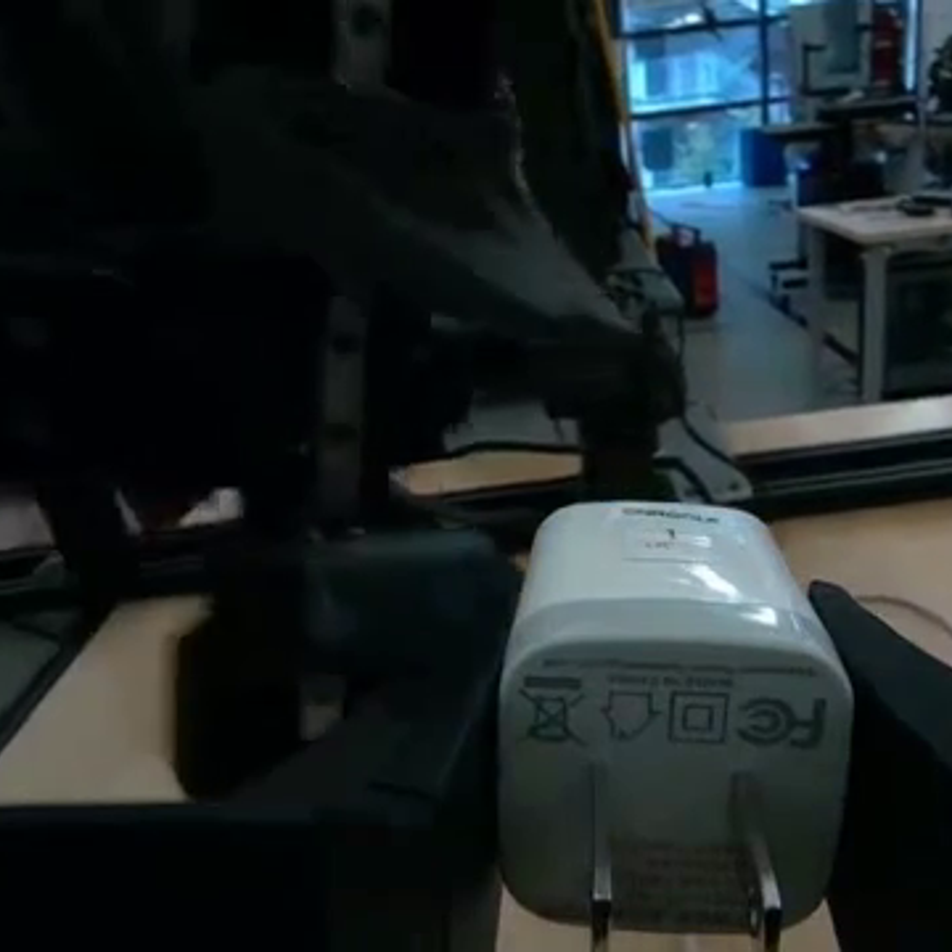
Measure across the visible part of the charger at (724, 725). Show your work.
True size ~ 2.8 cm
Opposite edges: (498, 725), (850, 725)
Apparent size = 850 - 498 = 352 px
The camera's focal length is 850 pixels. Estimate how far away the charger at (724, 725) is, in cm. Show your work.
Distance = focal length * true size / apparent size = 850 * 2.8 / 352 = 6.8 cm
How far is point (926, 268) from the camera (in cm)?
281.3
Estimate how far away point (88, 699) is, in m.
0.479
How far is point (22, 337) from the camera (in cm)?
14.9
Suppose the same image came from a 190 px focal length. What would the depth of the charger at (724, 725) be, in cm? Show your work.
Distance = focal length * true size / apparent size = 190 * 2.8 / 352 = 1.5 cm
